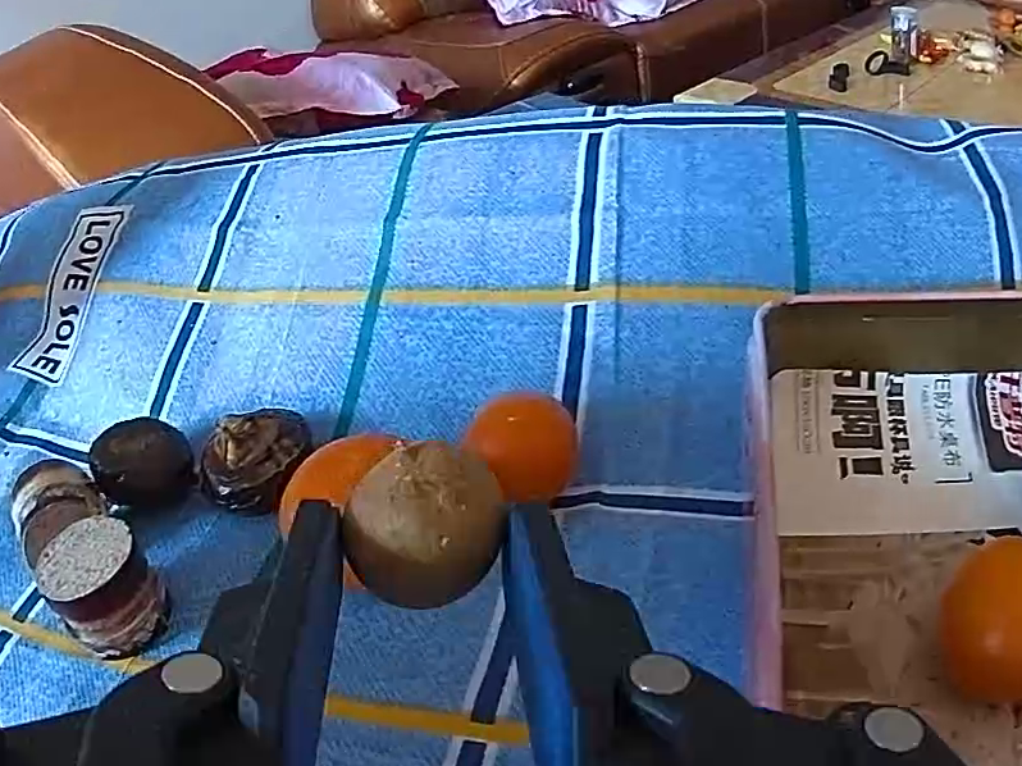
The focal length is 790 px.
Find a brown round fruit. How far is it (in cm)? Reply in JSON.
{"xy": [423, 520], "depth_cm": 11.3}
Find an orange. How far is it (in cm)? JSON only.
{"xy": [1007, 607], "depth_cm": 12.4}
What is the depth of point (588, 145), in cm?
29.9
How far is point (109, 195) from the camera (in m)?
0.380
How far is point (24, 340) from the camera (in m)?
0.350
